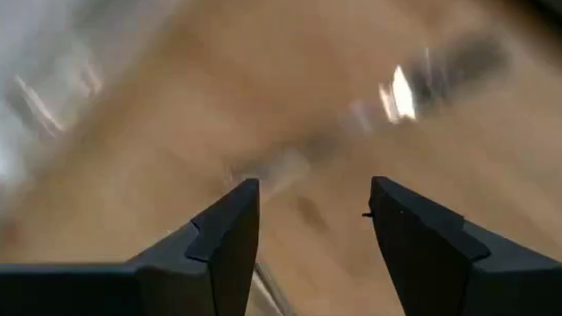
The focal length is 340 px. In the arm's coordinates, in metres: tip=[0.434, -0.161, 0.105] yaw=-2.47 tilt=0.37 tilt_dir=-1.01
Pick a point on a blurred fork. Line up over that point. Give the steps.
Blurred fork: at (370, 119)
Where the gripper would land: (295, 165)
Offset right in the picture ~ 0.050 m
Offset up in the picture ~ 0.031 m
Picture right, in the arm's axes = (cos(yaw), sin(yaw)) = (cos(-2.47), sin(-2.47)) = (-0.783, -0.622)
Picture up, in the arm's axes = (-sin(yaw), cos(yaw)) = (0.622, -0.783)
Move = offset right * picture right + offset up * picture up = 0.050 * (-0.783, -0.622) + 0.031 * (0.622, -0.783) = (-0.020, -0.055) m
New position = tip + move = (0.434, -0.161) + (-0.020, -0.055) = (0.414, -0.216) m
Distance to move = sqrt((-0.020)**2 + (-0.055)**2) = 0.059 m
Lined up already (within 0.02 m)? 0.059 >= 0.02, so no
